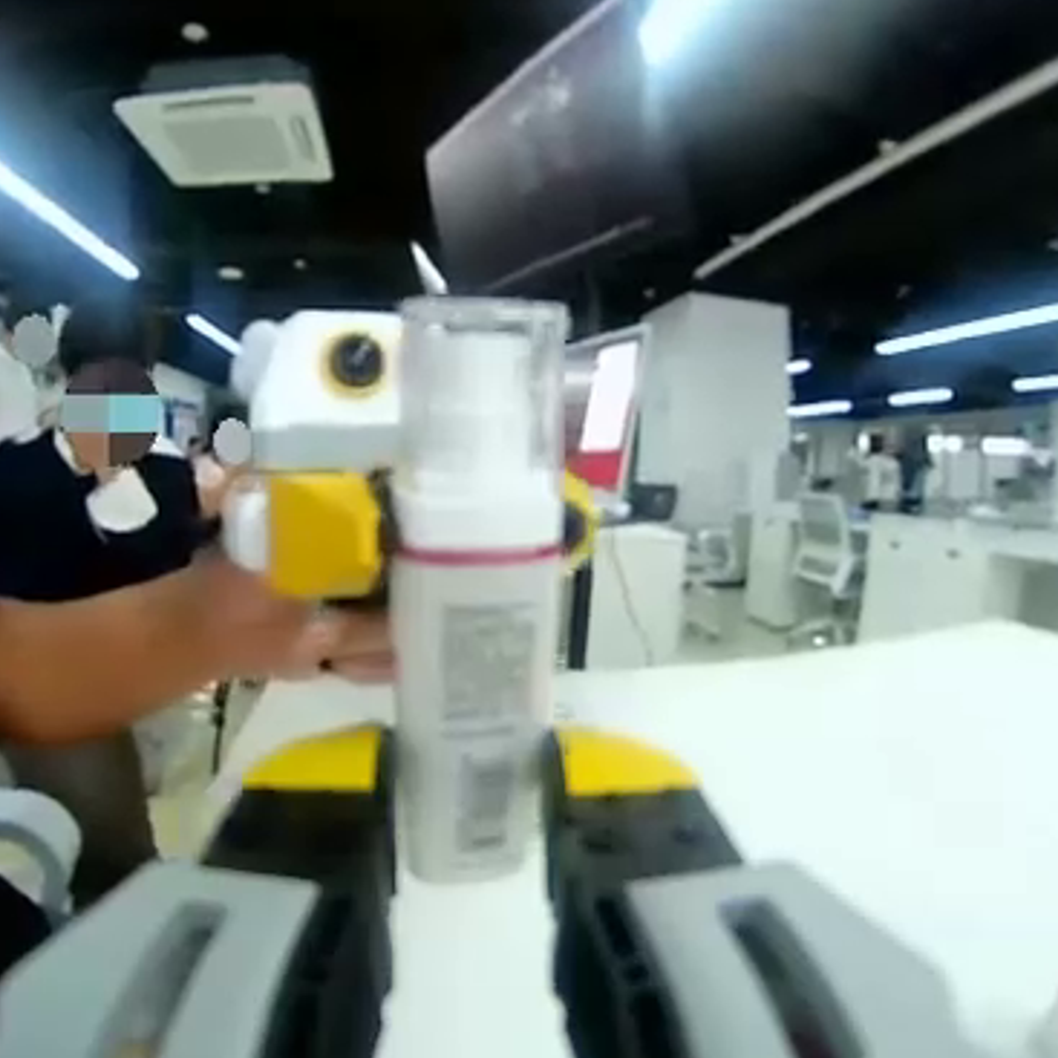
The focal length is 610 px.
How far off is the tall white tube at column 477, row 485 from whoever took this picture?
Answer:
9.9 centimetres
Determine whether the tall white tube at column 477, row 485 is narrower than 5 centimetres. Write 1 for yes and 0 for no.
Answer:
1
